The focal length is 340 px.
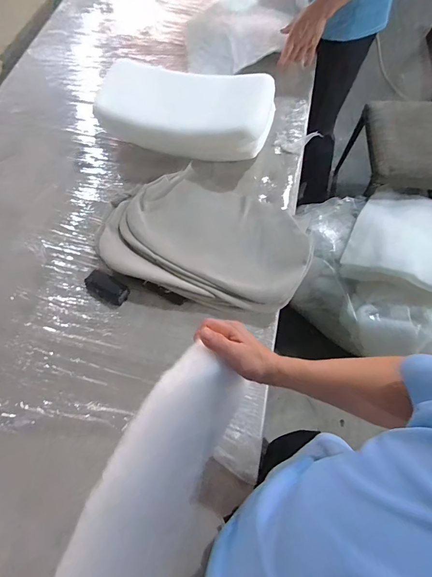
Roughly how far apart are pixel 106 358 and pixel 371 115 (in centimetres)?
143.3

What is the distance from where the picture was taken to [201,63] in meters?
1.073

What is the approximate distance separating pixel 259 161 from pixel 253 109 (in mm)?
132

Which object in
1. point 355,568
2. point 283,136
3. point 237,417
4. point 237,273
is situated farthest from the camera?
point 283,136

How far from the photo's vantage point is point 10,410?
686mm

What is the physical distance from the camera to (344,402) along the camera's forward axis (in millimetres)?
465

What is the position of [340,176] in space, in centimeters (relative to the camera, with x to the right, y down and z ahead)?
(69.4, -62.2, 186.3)

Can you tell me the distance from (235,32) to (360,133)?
0.884 meters

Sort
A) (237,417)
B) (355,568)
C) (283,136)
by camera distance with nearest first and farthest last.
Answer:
(355,568), (237,417), (283,136)

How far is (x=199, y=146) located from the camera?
0.818m

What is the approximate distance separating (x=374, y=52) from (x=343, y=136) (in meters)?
0.655

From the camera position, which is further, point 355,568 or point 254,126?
point 254,126

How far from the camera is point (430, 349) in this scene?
114.3 cm

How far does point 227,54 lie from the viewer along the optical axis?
1044 mm

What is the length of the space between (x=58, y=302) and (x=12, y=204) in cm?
33.5

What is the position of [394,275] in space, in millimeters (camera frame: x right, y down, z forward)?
(600, -43, 1129)

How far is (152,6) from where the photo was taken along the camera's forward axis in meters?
1.322

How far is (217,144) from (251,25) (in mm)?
559

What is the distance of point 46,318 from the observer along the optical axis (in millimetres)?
780

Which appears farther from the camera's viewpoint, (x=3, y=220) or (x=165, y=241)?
(x=3, y=220)

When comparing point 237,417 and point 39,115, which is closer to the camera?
point 237,417

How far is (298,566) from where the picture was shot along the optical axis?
9.99 inches

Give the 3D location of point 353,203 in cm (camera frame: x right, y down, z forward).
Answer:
(57.3, -35.4, 139.3)
